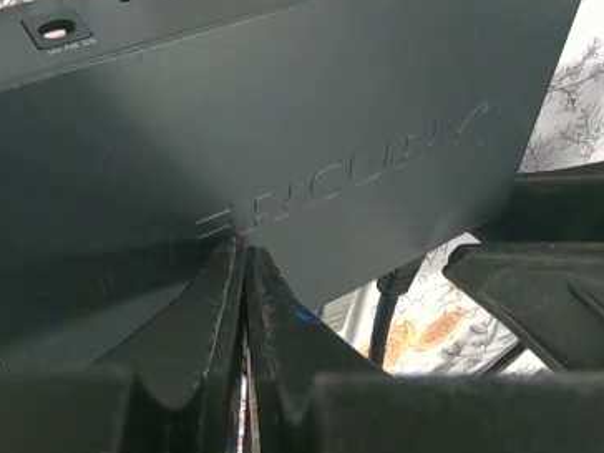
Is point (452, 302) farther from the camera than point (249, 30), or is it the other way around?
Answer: point (452, 302)
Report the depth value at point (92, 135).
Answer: 10.6 cm
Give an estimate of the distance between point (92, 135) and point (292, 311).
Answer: 4.4 cm
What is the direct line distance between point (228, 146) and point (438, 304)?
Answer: 20.5 cm
